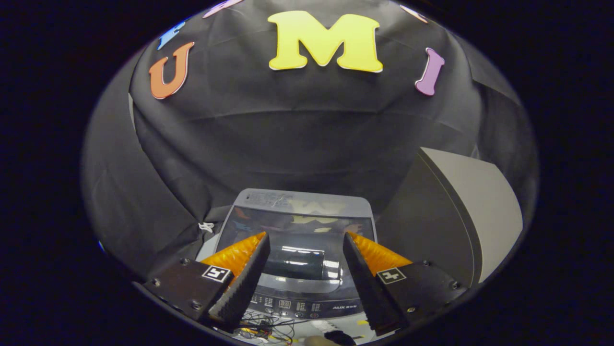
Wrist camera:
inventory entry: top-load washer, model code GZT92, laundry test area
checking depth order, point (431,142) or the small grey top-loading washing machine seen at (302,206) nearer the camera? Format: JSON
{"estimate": "small grey top-loading washing machine seen at (302,206)"}
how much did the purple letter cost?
i can't tell its price from a photo.
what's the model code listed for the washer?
the model code listed is GZT92.
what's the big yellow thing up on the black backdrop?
a letter m
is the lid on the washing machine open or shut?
it looks shut.
